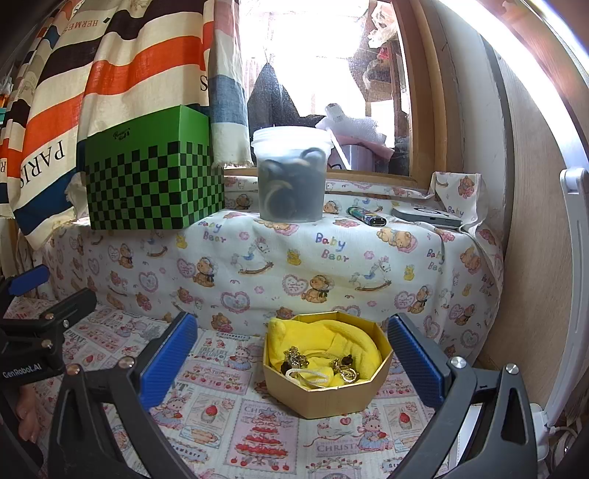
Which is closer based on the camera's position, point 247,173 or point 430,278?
point 430,278

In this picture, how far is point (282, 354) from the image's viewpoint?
20.1cm

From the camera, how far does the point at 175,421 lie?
0.433 feet

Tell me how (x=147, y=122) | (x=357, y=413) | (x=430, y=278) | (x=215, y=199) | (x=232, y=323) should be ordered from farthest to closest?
(x=215, y=199), (x=232, y=323), (x=430, y=278), (x=147, y=122), (x=357, y=413)

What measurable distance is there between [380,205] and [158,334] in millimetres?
363

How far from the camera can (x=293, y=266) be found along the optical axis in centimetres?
24.0

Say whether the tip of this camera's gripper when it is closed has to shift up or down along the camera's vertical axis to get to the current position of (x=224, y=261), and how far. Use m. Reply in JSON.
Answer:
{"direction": "up", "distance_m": 0.022}

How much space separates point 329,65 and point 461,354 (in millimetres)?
865

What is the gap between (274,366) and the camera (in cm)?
19.6

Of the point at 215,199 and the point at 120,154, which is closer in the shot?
the point at 120,154

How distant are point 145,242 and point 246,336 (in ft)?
0.578

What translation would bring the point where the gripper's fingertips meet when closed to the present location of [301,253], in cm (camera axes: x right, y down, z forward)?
(0.8, -3.1, 10.3)

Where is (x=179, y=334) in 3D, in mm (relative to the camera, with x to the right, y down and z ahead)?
(-52, 39, 89)

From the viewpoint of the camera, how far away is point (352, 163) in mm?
395

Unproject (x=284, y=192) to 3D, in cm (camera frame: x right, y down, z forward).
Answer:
(-0.9, -6.0, 23.7)

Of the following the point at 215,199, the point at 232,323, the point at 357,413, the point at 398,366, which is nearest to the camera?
the point at 357,413

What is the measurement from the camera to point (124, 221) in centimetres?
21.6

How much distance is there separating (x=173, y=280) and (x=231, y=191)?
0.160m

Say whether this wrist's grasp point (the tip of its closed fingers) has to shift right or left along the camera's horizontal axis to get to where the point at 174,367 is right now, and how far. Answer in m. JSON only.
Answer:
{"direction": "left", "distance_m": 0.052}

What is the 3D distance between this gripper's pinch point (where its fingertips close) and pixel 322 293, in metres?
0.126

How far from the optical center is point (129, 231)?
24.1 cm

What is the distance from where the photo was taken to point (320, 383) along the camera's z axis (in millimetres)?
159

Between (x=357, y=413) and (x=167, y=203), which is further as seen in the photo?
(x=167, y=203)

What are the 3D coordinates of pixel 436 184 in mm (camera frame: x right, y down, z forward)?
(236, -106, 307)

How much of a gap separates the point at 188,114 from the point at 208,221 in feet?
0.407

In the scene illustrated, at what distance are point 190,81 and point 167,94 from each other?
43 mm

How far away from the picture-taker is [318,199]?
250 mm
